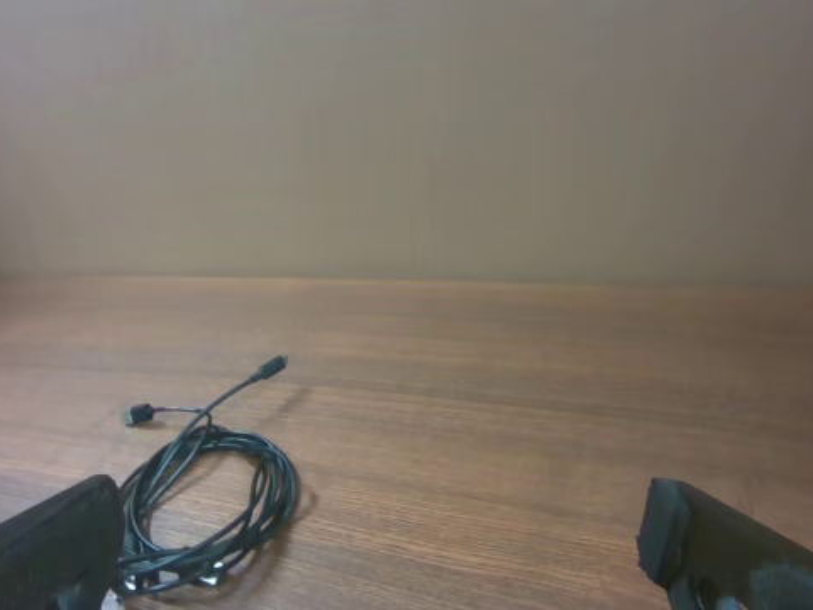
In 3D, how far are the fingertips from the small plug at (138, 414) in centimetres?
42
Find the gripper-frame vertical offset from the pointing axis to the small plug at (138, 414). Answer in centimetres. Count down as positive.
20
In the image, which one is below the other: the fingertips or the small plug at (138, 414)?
the fingertips
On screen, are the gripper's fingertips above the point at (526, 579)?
yes
